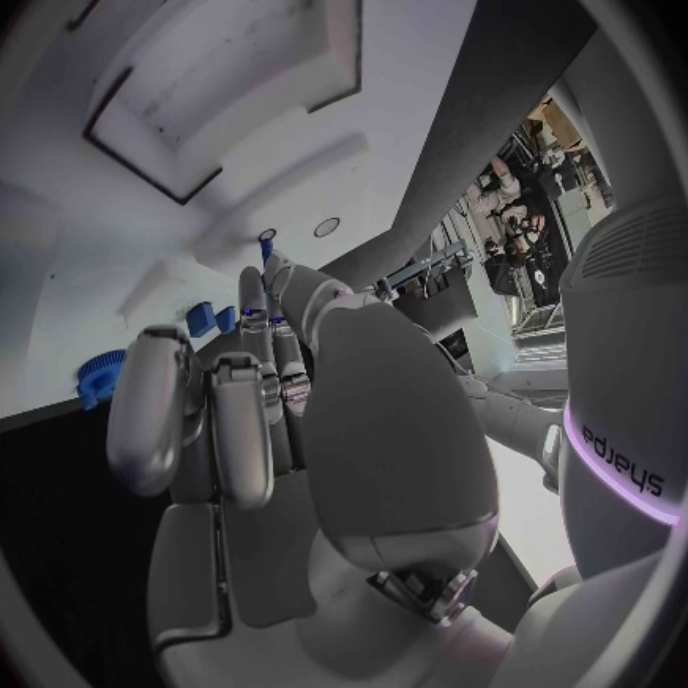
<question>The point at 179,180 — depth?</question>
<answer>4.3 cm</answer>
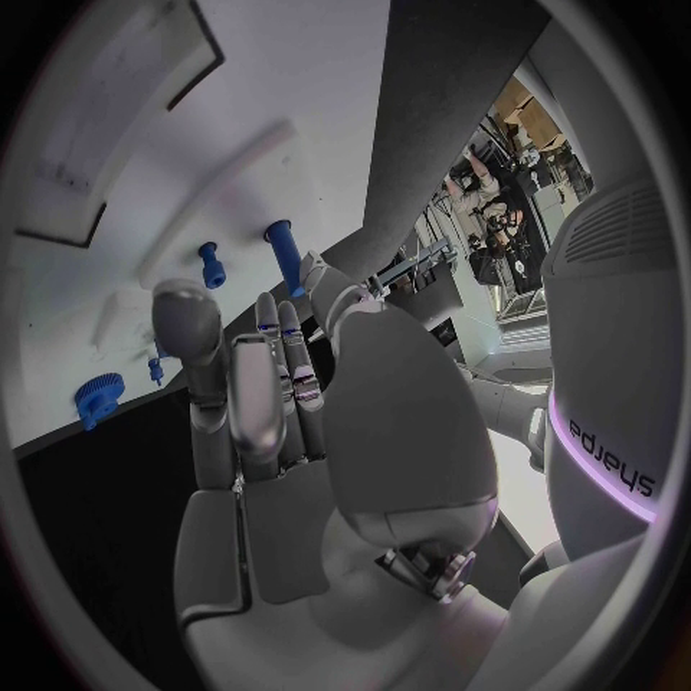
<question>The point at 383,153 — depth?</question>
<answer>12.1 cm</answer>
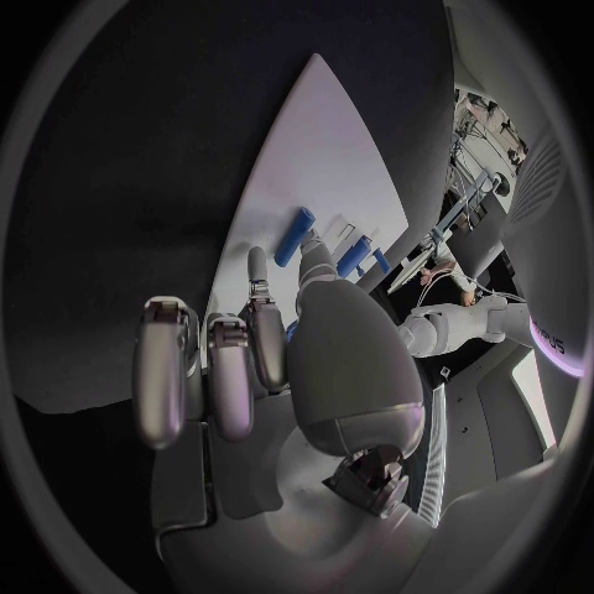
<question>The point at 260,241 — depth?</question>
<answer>13.7 cm</answer>
